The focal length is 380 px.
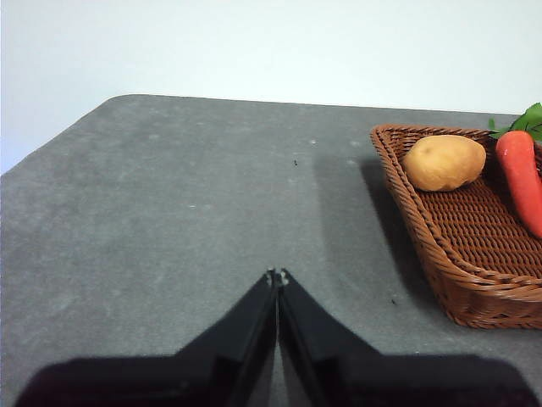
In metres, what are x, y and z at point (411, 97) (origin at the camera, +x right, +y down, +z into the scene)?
(0.255, -0.202, 0.736)

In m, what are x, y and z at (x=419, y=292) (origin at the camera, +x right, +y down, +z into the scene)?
(0.110, 0.068, 0.299)

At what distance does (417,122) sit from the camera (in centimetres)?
67.2

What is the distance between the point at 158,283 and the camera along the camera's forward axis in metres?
0.291

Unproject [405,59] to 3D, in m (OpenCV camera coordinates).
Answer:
(0.231, -0.260, 0.698)

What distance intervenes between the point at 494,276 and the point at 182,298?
0.669ft

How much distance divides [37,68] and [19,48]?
0.041m

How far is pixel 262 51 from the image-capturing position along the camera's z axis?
2.242ft

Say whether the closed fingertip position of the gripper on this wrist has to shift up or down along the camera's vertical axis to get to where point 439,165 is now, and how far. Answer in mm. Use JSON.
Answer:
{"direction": "up", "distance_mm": 66}

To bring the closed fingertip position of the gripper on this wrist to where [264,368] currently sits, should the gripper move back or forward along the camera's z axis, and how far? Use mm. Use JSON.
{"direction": "back", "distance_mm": 27}

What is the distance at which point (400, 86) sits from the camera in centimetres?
72.4

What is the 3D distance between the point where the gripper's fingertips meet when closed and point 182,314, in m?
0.158

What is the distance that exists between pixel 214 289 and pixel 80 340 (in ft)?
0.301

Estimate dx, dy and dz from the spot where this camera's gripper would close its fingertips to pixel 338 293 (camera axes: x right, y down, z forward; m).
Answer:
(0.046, 0.042, 0.160)

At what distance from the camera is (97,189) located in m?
0.404

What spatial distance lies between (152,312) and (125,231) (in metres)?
0.105

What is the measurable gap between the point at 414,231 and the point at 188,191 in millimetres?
238

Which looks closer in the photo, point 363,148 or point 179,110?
point 363,148

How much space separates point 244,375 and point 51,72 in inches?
30.79

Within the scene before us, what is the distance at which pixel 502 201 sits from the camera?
0.415m

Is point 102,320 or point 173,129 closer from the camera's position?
point 102,320

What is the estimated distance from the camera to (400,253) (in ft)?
1.118

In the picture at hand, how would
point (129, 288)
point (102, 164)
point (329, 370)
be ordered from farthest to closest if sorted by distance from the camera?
point (102, 164), point (129, 288), point (329, 370)

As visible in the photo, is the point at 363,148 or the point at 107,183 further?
the point at 363,148

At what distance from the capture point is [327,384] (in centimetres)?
6.4

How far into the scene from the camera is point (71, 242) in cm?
32.7

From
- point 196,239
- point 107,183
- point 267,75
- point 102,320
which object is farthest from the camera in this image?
point 267,75
